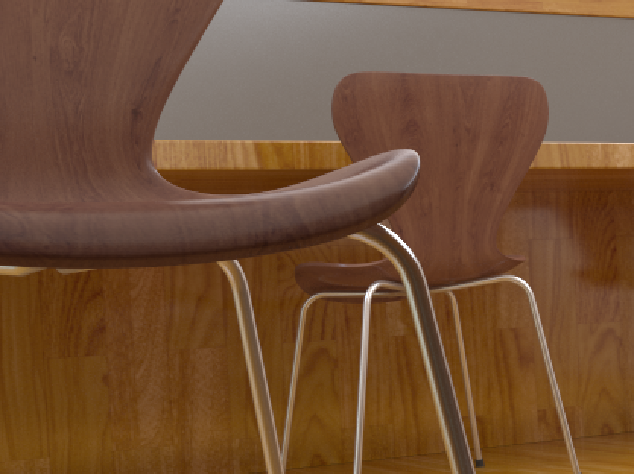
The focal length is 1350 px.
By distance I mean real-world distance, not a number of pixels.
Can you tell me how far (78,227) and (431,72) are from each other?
94.7 inches

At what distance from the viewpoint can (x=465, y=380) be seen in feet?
8.31

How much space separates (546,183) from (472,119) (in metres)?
0.63

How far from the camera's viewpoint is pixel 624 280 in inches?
120

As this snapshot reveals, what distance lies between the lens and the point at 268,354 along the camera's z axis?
108 inches

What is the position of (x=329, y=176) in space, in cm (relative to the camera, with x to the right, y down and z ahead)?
(1, -4, 88)

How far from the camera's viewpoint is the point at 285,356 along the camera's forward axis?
9.04ft

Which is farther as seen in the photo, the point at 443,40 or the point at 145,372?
the point at 443,40

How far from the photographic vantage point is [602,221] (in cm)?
305

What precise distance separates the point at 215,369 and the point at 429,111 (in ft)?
2.65

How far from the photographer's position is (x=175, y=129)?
109 inches

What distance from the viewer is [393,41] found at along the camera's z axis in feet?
9.67

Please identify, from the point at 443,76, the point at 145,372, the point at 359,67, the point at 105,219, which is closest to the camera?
the point at 105,219

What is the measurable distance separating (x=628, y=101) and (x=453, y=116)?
1.11 m

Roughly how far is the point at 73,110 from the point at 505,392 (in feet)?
6.94

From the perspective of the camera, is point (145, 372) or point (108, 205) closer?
point (108, 205)

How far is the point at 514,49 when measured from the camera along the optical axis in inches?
120

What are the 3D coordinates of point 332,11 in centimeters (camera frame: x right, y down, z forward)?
(4, -48, 290)

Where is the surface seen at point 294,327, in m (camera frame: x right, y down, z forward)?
(-0.05, 0.19, 2.77)

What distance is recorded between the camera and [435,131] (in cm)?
217

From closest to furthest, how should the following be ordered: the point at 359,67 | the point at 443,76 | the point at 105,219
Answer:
the point at 105,219 → the point at 443,76 → the point at 359,67

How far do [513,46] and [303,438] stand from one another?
1.01 meters

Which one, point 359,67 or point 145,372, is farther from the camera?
point 359,67
